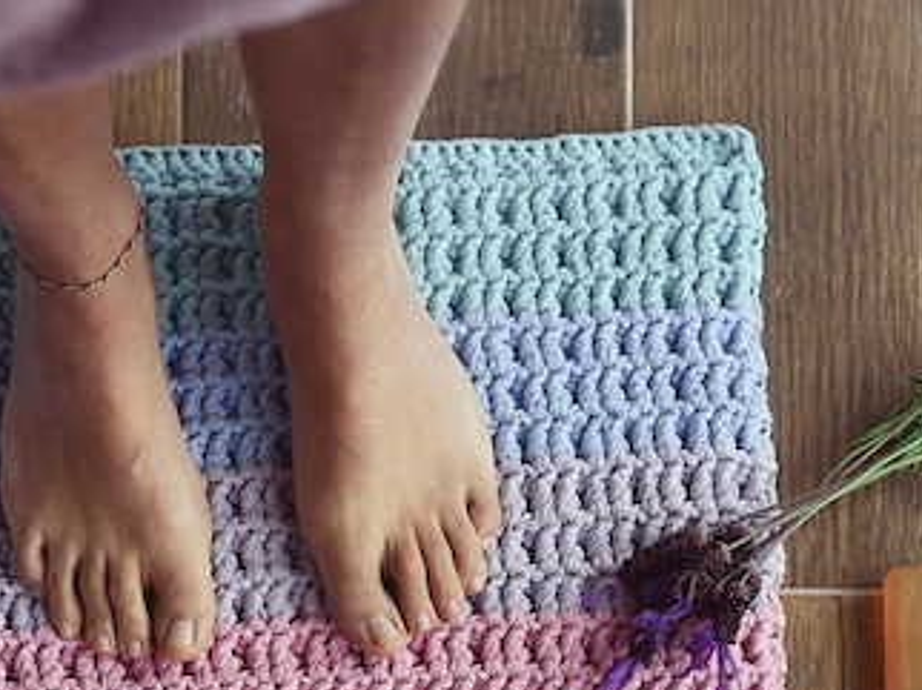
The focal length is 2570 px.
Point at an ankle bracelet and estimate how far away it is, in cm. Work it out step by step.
Pixel: (90, 282)
Opposite edges: (24, 273), (138, 247)
Size in the image = √((138 − 24)² + (273 − 247)²) = 117 px
True size ≈ 5.8 cm
Distance = focal length × true size ÷ size in the image = 2570 × 5.8 ÷ 117 = 127.4 cm
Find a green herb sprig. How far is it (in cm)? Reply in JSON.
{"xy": [900, 442], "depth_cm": 139.3}
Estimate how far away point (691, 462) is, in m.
1.38
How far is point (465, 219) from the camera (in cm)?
139.6
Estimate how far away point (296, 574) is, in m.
1.38
